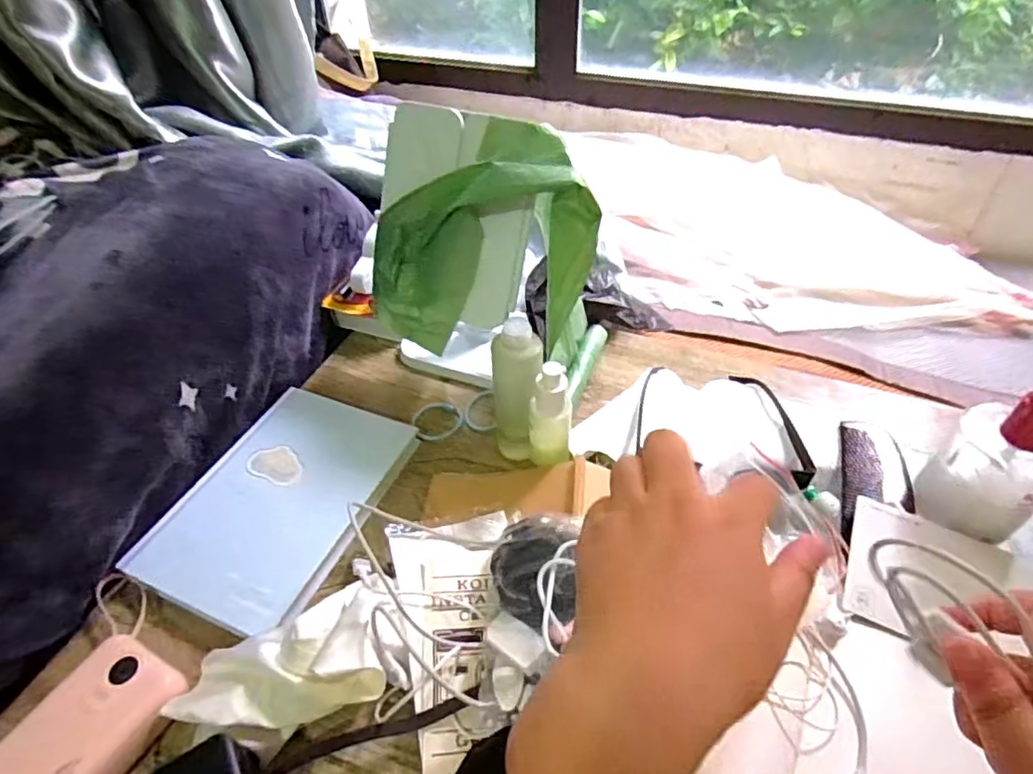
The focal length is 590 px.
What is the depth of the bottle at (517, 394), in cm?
48.3
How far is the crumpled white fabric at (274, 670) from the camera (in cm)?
37.9
